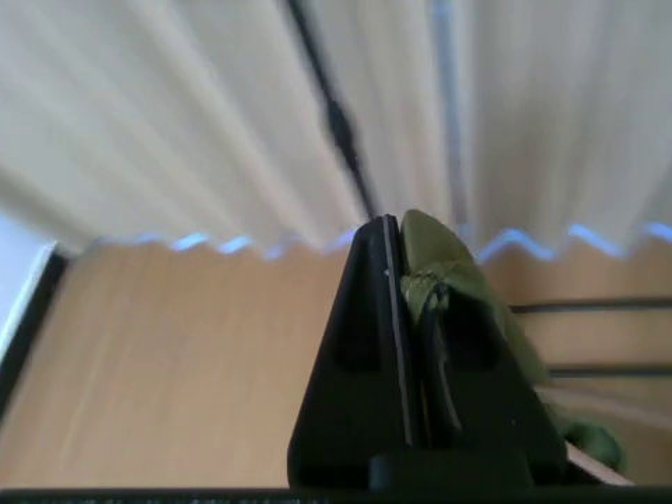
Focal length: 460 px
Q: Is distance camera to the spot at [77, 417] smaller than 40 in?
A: no
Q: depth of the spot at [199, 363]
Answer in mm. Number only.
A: 1352
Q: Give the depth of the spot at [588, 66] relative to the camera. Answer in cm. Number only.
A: 67.6
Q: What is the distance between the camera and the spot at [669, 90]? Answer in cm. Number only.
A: 68.7
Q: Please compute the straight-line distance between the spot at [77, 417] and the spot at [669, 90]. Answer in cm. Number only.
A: 166.8
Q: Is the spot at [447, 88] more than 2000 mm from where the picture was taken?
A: no
